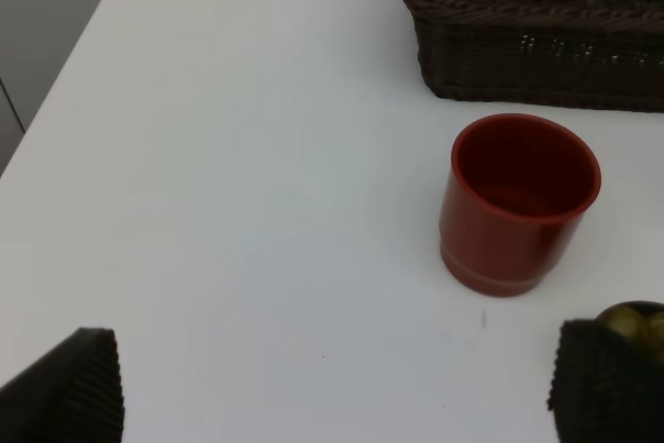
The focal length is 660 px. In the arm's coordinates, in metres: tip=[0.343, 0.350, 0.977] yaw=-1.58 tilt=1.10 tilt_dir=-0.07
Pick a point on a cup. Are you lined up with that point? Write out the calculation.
Cup: pixel (523, 184)
Spot straight below the gripper: below the picture
Offset right in the picture: about 0.154 m
Offset up in the picture: about 0.215 m
Picture right, in the arm's axes = (cos(yaw), sin(yaw)) = (cos(-1.58), sin(-1.58)) = (-0.009, -1.000)
Picture up, in the arm's axes = (-sin(yaw), cos(yaw)) = (1.000, -0.009)
Move = offset right * picture right + offset up * picture up = 0.154 * (-0.009, -1.000) + 0.215 * (1.000, -0.009) = (0.214, -0.156) m
New position = tip + move = (0.343, 0.350) + (0.214, -0.156) = (0.557, 0.194) m
Distance to move = sqrt(0.214^2 + (-0.156)^2) = 0.265 m
Lined up (within 0.02 m)? 0.265 >= 0.02, so no
